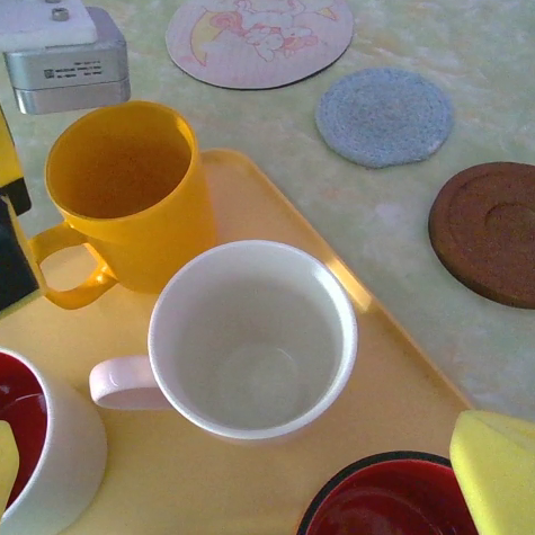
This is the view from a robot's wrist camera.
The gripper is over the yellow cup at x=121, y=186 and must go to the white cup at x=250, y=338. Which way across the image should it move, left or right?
right
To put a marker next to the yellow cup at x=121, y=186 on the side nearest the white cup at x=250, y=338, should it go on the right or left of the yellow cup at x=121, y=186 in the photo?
right
